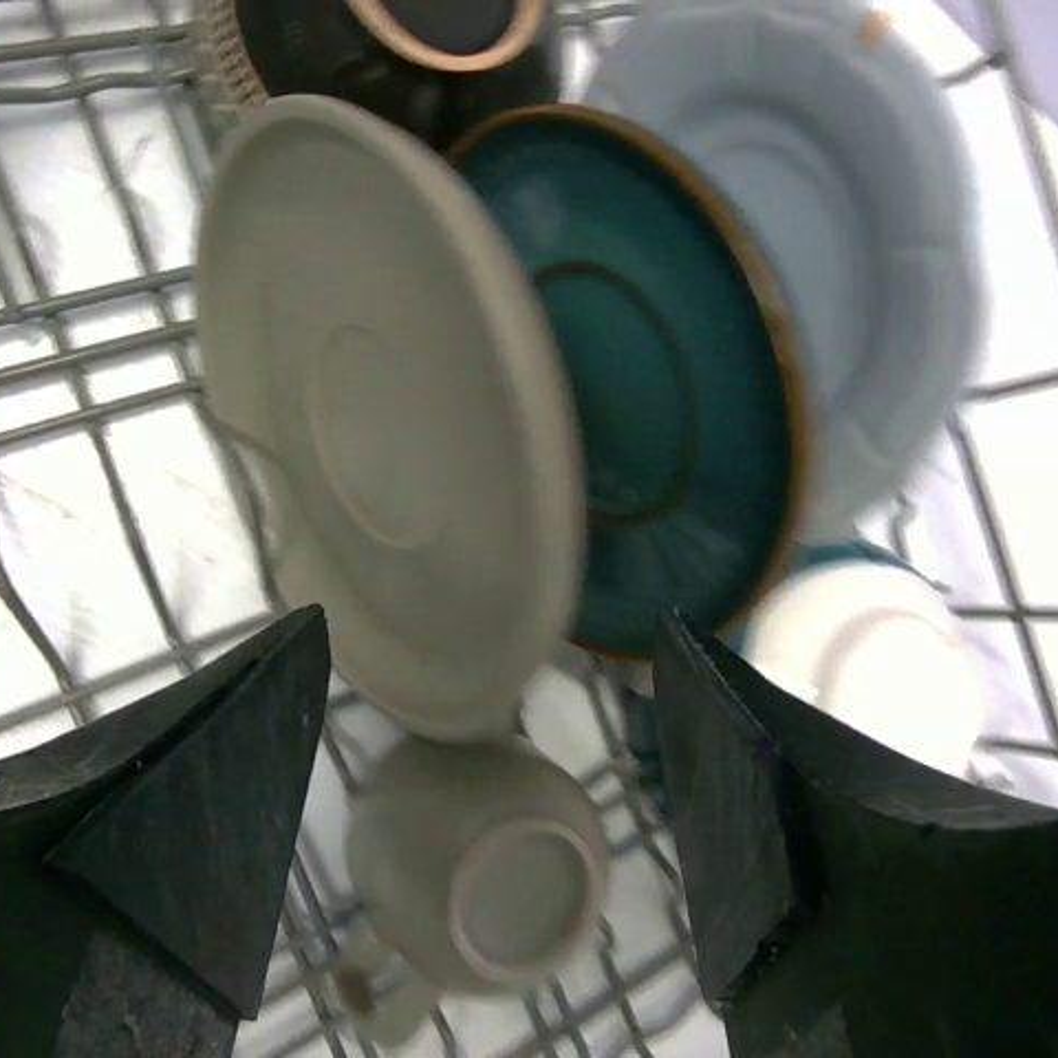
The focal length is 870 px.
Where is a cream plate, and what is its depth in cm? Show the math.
Location: (380, 362)
Edge pixels: (278, 99), (513, 722)
Apparent size = √((513 − 278)² + (722 − 99)²) = 666 px
Actual size ≈ 13.4 cm
Distance from the camera = focal length × actual size / apparent size = 870 × 13.4 / 666 = 17.5 cm
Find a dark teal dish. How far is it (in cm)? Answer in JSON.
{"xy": [649, 276], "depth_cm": 19.4}
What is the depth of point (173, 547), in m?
0.245
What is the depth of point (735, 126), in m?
0.220
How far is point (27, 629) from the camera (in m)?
0.229
